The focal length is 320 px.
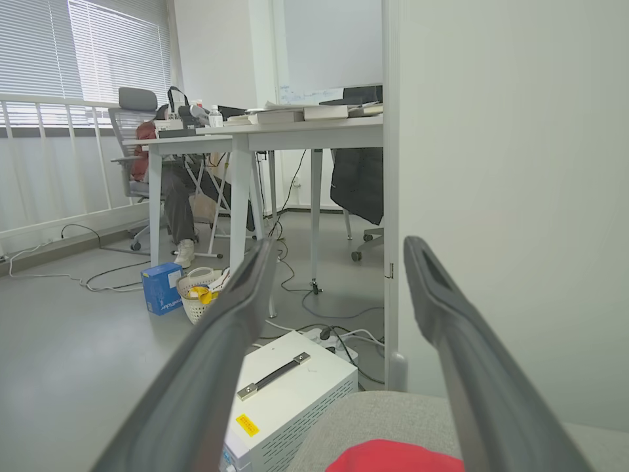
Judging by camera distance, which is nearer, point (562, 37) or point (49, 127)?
point (562, 37)

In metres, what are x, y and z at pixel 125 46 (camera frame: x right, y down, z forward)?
(-1.400, -1.400, 2.303)

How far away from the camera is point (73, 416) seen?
854mm

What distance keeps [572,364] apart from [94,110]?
2.772 meters

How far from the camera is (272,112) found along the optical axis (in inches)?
28.50

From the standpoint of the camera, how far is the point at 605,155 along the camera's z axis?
410 millimetres

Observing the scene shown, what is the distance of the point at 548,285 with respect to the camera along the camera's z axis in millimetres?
491

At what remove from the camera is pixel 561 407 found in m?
0.529

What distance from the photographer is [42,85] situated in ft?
6.278

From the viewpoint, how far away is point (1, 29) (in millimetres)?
1679

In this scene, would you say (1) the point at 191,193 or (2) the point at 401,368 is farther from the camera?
(1) the point at 191,193

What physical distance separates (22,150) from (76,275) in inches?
33.61

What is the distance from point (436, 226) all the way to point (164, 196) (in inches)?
69.01

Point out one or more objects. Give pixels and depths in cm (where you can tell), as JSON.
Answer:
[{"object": "white box", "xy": [288, 393], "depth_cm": 67.2}, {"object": "basket", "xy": [200, 301]}]

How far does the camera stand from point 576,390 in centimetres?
51.1

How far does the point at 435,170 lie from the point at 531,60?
0.658 feet

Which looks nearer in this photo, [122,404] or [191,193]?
[122,404]

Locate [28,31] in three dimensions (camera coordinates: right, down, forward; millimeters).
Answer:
(-1687, -1201, 1792)
